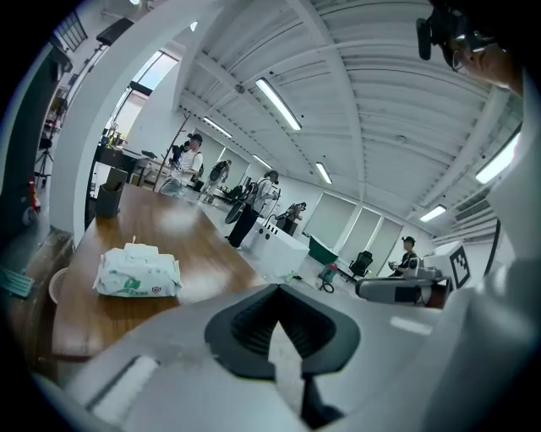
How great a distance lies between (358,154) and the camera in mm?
2078

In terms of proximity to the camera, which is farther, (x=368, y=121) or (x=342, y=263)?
(x=342, y=263)

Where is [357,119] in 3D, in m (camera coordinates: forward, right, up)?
(1.414, 1.233, 1.495)

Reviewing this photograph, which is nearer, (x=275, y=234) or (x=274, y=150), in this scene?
(x=275, y=234)

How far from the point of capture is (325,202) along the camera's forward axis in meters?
4.71

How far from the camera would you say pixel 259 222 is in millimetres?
2492

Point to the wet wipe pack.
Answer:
(136, 274)

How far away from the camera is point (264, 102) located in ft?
6.85

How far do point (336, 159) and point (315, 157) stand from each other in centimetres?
65.4

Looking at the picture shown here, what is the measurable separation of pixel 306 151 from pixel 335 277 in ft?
11.98

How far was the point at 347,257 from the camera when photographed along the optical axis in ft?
13.64

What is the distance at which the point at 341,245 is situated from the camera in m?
4.26

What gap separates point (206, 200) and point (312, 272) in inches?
154.80

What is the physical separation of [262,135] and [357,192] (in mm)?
3731

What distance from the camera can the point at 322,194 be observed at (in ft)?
15.39

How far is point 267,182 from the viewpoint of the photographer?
2.06 meters

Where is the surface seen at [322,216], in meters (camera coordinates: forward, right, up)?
(4.717, 1.845, 0.113)

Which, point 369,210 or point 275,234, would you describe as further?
point 369,210
